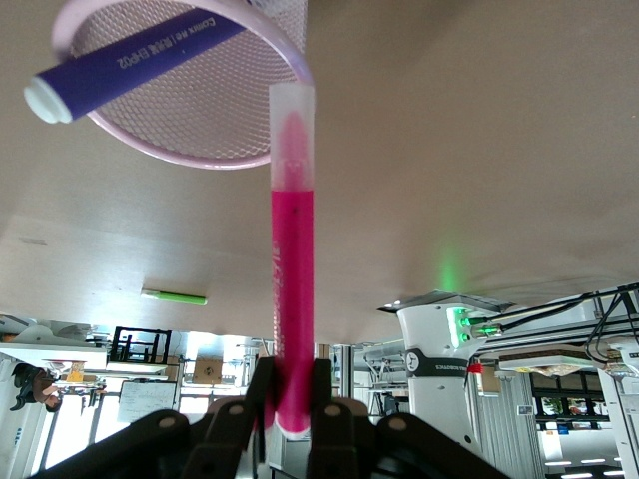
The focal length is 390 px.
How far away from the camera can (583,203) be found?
1.312 ft

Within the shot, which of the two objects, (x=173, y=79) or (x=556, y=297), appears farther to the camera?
(x=556, y=297)

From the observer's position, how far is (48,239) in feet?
1.754

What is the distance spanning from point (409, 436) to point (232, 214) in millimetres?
374

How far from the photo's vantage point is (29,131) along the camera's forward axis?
315 millimetres

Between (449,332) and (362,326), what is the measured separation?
1.126ft

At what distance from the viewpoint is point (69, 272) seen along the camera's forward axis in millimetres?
680

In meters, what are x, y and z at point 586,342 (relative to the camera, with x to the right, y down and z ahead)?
(0.900, 0.346, 1.301)

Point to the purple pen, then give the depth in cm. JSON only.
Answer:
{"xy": [131, 60], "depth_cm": 13.2}

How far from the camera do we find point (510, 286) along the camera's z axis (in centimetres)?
69.1

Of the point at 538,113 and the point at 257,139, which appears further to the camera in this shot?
the point at 538,113

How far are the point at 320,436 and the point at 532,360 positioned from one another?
1753 millimetres

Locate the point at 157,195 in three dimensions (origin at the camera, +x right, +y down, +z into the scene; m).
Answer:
(-0.175, -0.049, 0.410)

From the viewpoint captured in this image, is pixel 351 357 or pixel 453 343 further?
pixel 351 357

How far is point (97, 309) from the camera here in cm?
96.9

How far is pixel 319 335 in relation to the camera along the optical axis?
1248 millimetres

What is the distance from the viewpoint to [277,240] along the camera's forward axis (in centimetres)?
13.3

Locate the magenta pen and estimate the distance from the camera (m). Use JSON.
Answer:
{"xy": [293, 280], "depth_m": 0.133}

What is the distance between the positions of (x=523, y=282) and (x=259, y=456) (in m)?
0.661
